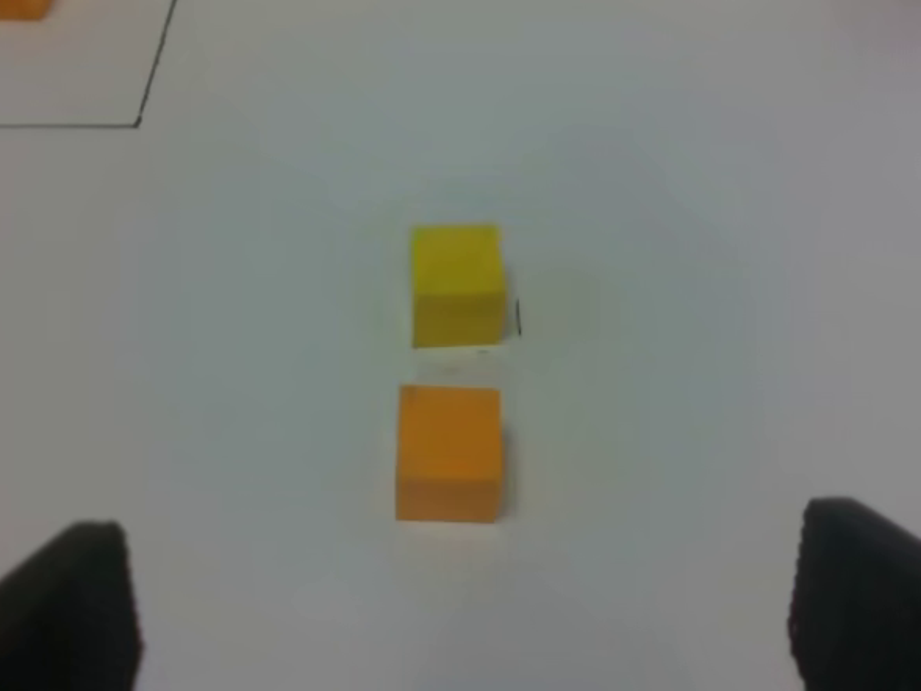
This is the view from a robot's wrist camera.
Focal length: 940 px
- What's the remaining forward stroke to the orange cube near (x=449, y=451)? Round it.
- ~21 cm.
- Work out how far the gripper fingertips are from the yellow cube near (x=455, y=283). Round it.
- ~29 cm.
- pointing line of jaws within 5 cm of the orange cube near (x=449, y=451)
(Y/N)
- N.
